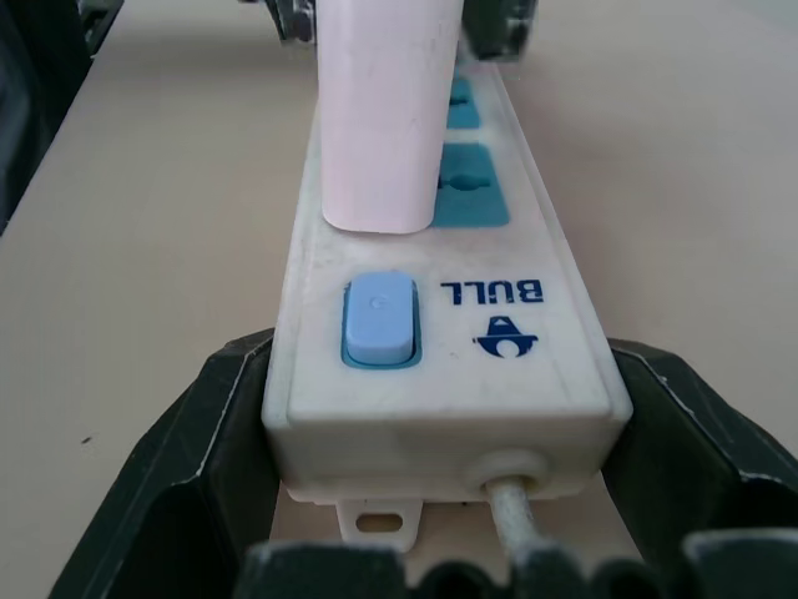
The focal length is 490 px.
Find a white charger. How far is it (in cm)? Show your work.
Position in the image: (380, 112)
Endpoints: (321, 117), (447, 117)
Size in pixels = 447 - 321 = 126 px
Actual size: about 2.2 cm
Distance from the camera = focal length * actual size / size in pixels = 490 * 2.2 / 126 = 8.6 cm
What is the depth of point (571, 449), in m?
0.075
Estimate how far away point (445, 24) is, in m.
0.073
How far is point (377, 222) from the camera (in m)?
0.094
